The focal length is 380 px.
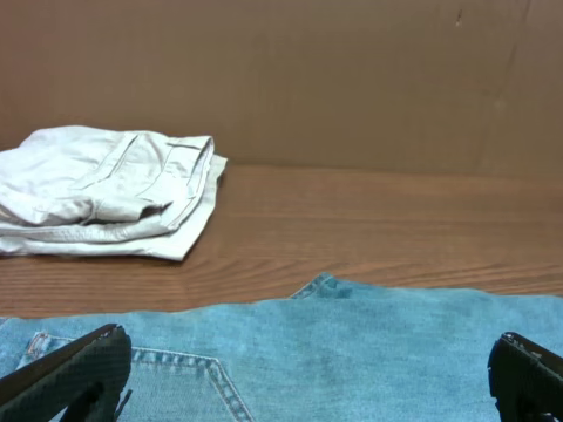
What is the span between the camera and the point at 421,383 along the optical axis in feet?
0.910

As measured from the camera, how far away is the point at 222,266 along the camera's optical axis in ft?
1.291

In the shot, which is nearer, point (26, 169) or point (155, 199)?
point (155, 199)

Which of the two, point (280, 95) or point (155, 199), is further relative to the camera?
point (280, 95)

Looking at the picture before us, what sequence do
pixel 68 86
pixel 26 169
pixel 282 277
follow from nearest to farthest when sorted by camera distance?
1. pixel 282 277
2. pixel 26 169
3. pixel 68 86

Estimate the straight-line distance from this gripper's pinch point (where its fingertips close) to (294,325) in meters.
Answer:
0.236

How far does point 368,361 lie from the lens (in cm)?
29.3

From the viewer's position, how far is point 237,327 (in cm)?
31.9

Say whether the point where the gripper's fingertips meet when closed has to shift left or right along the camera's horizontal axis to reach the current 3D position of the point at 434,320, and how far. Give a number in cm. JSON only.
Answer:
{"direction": "right", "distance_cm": 13.0}

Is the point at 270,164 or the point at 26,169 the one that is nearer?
the point at 26,169

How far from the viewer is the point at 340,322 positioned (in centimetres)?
32.7

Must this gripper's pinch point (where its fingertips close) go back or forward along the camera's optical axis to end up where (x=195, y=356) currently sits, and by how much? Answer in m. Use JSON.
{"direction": "forward", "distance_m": 0.199}

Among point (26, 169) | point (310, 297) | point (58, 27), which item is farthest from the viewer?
point (58, 27)

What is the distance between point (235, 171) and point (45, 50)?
0.306 metres

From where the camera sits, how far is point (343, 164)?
0.632m

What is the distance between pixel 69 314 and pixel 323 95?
0.431 meters

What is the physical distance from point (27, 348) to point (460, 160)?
2.042ft

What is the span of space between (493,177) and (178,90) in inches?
21.02

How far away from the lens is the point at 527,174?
2.091 ft

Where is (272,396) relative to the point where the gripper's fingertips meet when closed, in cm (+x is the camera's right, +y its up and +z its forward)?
(-1.3, -9.6, 17.1)

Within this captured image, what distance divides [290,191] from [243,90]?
6.64 inches

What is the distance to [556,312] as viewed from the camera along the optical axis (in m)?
0.346

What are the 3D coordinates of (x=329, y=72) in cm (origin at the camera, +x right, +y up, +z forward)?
(7.1, 20.4, 55.6)

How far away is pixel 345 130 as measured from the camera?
0.601 m

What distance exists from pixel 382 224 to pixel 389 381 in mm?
236

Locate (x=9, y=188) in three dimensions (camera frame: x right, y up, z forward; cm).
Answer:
(-29.8, 2.5, 44.3)

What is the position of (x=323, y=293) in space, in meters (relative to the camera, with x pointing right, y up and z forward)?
(0.040, -0.079, 0.360)
